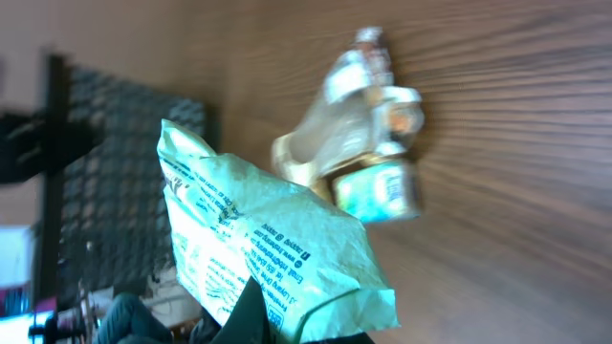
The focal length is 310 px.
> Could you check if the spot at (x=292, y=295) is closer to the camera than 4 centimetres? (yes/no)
No
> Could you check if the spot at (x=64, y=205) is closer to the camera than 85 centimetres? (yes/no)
Yes
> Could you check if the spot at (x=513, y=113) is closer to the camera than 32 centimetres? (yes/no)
Yes
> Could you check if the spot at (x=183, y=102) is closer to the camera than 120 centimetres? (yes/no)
Yes
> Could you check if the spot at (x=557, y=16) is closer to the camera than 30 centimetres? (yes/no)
Yes
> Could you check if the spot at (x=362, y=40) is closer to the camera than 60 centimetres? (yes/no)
Yes
